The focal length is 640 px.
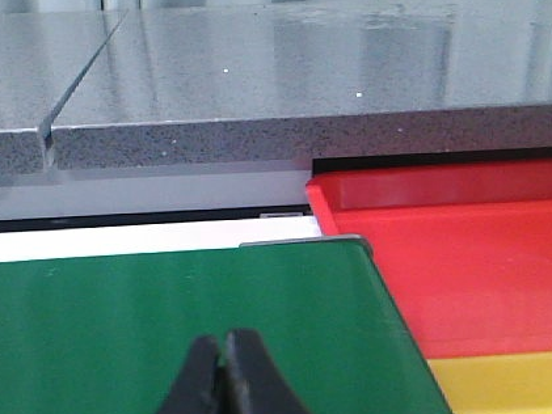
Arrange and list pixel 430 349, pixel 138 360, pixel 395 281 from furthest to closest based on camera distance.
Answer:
pixel 395 281 → pixel 430 349 → pixel 138 360

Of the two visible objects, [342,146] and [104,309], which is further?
[342,146]

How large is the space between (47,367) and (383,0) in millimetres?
887

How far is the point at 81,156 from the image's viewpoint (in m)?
0.503

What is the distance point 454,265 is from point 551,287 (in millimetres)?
64

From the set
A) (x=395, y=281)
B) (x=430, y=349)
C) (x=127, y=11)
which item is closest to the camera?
(x=430, y=349)

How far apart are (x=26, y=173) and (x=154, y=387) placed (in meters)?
0.299

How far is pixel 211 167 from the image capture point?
525 mm

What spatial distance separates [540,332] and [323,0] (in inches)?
29.22

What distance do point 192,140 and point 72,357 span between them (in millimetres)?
254

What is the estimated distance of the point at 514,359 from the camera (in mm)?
341

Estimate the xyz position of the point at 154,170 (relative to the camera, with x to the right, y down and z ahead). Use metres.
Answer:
(-0.100, -0.030, 0.522)

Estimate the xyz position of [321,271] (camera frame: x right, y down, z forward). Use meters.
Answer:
(0.025, 0.035, 0.348)

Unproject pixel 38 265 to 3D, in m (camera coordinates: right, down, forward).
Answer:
(-0.133, 0.033, 0.353)

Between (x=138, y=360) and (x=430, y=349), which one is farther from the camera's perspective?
(x=430, y=349)

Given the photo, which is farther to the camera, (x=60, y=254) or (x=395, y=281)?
(x=60, y=254)

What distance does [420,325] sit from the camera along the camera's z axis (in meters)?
0.417

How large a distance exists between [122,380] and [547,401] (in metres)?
0.220

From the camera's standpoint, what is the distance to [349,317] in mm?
312

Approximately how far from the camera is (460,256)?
1.619ft

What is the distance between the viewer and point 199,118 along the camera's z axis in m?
0.507

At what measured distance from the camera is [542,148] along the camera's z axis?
1.807ft

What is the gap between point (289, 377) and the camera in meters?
0.273
